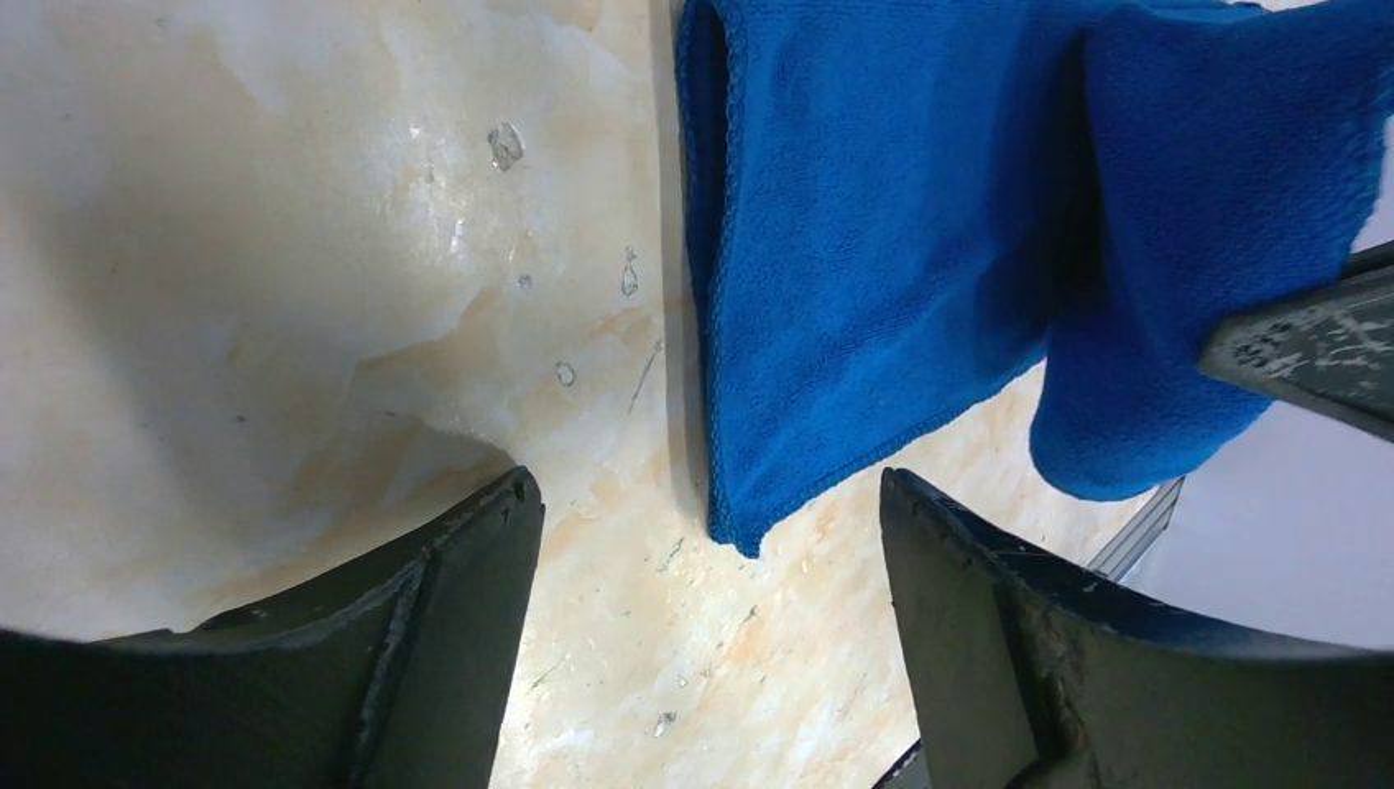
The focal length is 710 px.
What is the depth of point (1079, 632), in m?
0.071
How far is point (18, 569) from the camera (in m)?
0.098
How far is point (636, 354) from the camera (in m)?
0.161
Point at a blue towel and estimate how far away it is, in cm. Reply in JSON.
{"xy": [913, 250], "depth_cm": 21.5}
